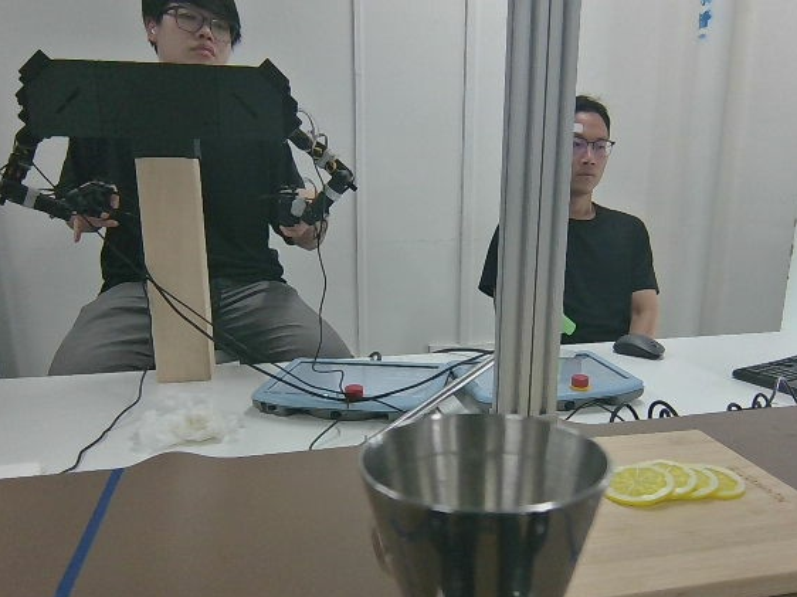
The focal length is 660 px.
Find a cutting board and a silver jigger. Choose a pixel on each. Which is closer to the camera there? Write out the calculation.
Cutting board: pixel (675, 553), depth ≈ 45.3 cm
Silver jigger: pixel (482, 499), depth ≈ 15.1 cm
Depths: 15.1 < 45.3
Closer to the camera: silver jigger
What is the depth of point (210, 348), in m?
1.22
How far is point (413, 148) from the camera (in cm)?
249.1
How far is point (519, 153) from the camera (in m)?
0.61
